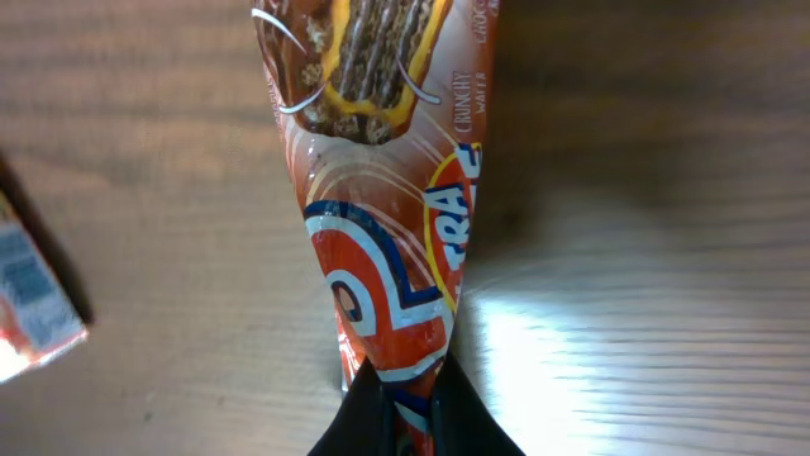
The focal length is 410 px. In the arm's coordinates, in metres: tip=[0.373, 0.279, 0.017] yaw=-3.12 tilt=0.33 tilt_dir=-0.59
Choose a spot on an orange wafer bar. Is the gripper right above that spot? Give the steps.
Orange wafer bar: pixel (379, 241)
Spot straight below the gripper: (425, 325)
Gap right in the image: about 0.001 m
Gap up in the image: about 0.038 m
Image right, in the arm's axes = (cos(yaw), sin(yaw)) = (cos(-3.12), sin(-3.12)) = (-1.000, -0.022)
Image up, in the arm's axes = (-sin(yaw), cos(yaw)) = (0.022, -1.000)
Move = gap right * image right + gap up * image up = 0.001 * (-1.000, -0.022) + 0.038 * (0.022, -1.000) = (0.000, -0.038) m
Target = tip + move = (0.373, 0.279) + (0.000, -0.038) = (0.373, 0.241) m
Distance to move = sqrt(0.000^2 + (-0.038)^2) = 0.038 m
Lined up (within 0.02 m)? 0.038 >= 0.02, so no
